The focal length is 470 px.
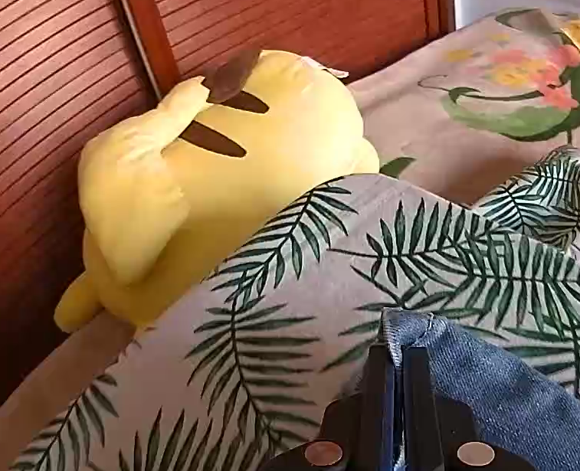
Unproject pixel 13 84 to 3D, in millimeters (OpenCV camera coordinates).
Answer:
(-382, -196, 544)

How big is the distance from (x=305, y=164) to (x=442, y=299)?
1.065ft

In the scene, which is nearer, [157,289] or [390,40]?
[157,289]

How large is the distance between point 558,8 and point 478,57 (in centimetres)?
104.7

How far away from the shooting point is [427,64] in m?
0.847

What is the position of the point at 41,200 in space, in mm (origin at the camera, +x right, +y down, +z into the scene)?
(-371, -52, 639)

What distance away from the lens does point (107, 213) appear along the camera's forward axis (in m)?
0.471

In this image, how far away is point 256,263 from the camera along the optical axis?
315 mm

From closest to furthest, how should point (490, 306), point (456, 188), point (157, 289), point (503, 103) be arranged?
1. point (490, 306)
2. point (157, 289)
3. point (456, 188)
4. point (503, 103)

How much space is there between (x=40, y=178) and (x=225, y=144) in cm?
30.9

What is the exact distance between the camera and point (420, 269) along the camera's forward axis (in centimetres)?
27.2

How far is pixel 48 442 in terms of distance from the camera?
0.865 ft

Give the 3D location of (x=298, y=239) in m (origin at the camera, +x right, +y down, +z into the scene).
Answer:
(0.006, 0.003, 0.319)

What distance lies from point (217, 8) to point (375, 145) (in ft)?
1.066

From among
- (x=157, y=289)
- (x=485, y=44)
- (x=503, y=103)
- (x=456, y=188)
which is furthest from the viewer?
(x=485, y=44)

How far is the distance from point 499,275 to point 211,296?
0.585 feet

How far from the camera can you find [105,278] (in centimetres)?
51.0

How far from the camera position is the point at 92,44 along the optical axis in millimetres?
599

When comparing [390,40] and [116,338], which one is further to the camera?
[390,40]

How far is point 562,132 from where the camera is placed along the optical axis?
65.7 cm

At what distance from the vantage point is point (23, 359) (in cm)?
69.3

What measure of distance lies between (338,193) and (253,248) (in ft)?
0.243

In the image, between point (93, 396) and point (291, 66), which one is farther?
point (291, 66)
